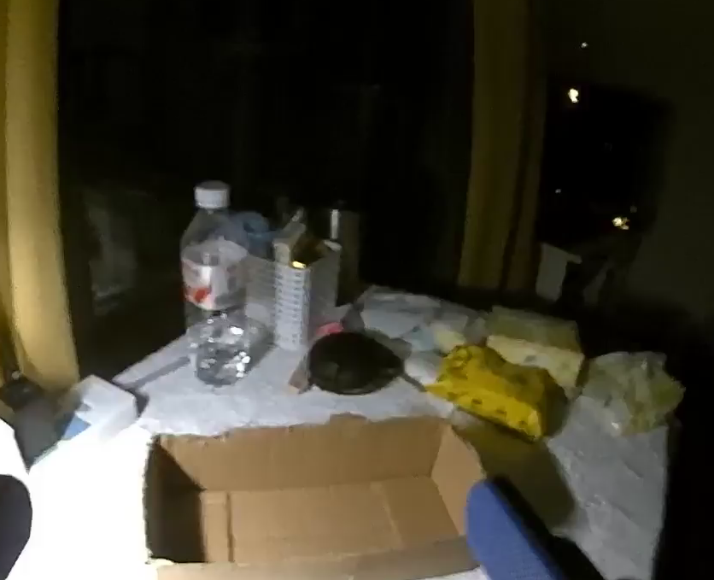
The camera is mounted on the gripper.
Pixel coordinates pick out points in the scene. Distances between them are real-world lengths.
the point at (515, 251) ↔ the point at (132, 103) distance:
0.849 m.
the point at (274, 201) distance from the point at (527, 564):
0.644 m.
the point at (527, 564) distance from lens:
0.084 m.
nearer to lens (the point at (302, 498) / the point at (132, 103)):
The point at (302, 498).
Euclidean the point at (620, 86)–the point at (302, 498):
1.976 m.
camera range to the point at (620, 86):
1.748 m.
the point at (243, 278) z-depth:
0.524 m.
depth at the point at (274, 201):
0.689 m.
